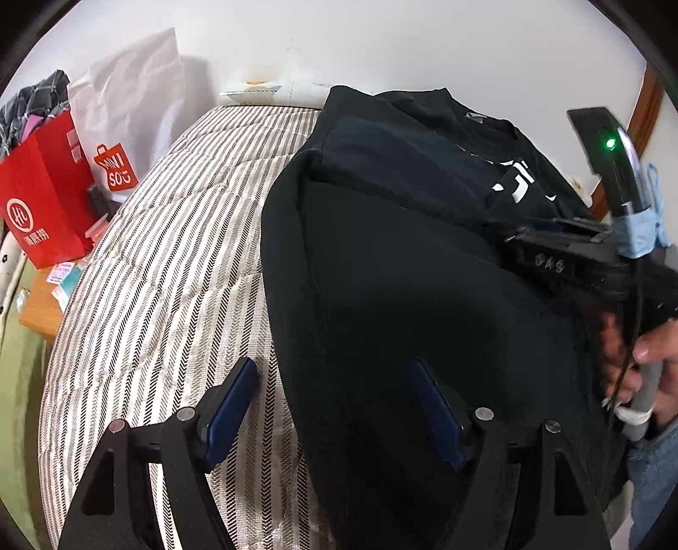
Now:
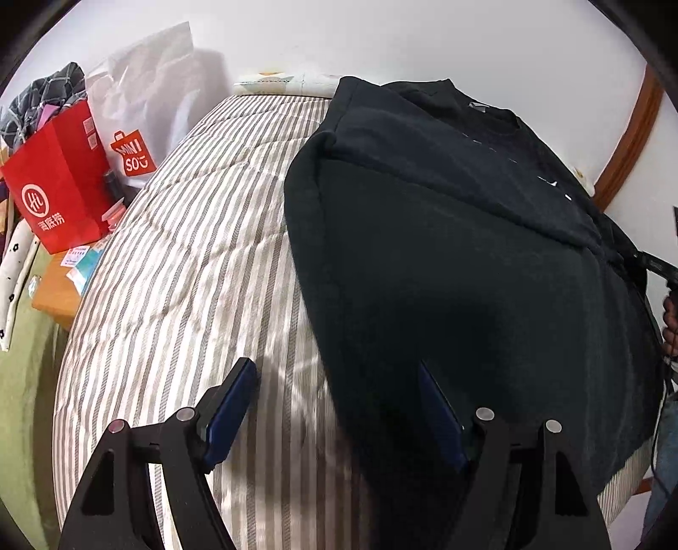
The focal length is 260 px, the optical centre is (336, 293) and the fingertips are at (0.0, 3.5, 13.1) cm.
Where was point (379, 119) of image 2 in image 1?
[369, 132]
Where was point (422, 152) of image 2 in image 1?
[415, 169]
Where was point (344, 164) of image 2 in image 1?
[331, 187]
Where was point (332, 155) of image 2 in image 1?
[318, 177]
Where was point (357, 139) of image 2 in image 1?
[345, 156]
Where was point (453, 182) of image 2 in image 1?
[448, 203]
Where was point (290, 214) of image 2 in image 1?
[268, 247]
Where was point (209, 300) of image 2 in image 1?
[187, 325]
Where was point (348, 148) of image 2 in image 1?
[336, 166]
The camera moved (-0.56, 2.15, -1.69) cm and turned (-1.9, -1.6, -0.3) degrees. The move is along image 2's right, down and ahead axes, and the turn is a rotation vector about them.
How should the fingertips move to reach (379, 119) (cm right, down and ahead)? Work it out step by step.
Same point in image 1: (369, 132)
Lens distortion: too large to triangulate
Estimated depth ≈ 22.1 cm
Right of the camera ≈ 4.4 cm
Down from the camera ≈ -17.9 cm
From the fingertips = (right, down, depth) − fingertips = (4.4, -17.9, 22.1) − (0.0, 3.5, 13.1) = (4.4, -21.4, 9.0) cm
Between the fingers? no
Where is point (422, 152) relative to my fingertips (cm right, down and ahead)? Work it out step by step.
Same point in image 1: (415, 169)
Lens distortion: too large to triangulate
Estimated depth ≈ 21.2 cm
Right of the camera ≈ 8.2 cm
Down from the camera ≈ -13.5 cm
From the fingertips = (right, down, depth) − fingertips = (8.2, -13.5, 21.2) − (0.0, 3.5, 13.1) = (8.2, -17.0, 8.1) cm
Between the fingers? no
